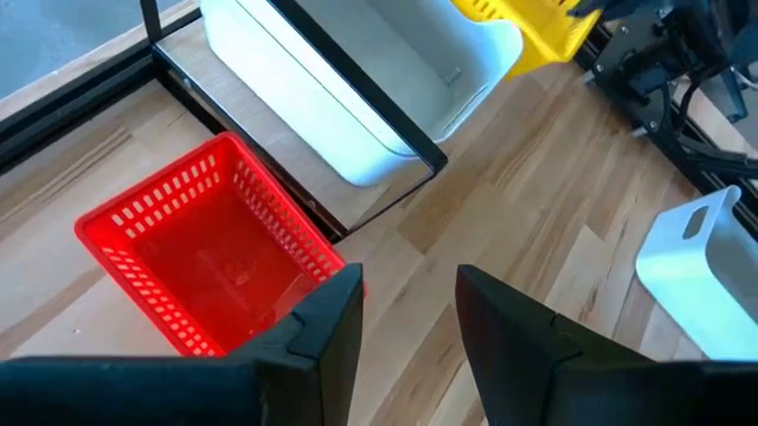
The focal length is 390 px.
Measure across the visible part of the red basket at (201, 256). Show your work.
Physical span ≈ 11.3 cm
Edges: (136, 305), (279, 185)
Span in the image = √((279 - 136)² + (305 - 185)²) = 187 px
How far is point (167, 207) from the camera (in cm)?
27.5
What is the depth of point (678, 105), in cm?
52.5
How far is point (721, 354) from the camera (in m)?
0.45
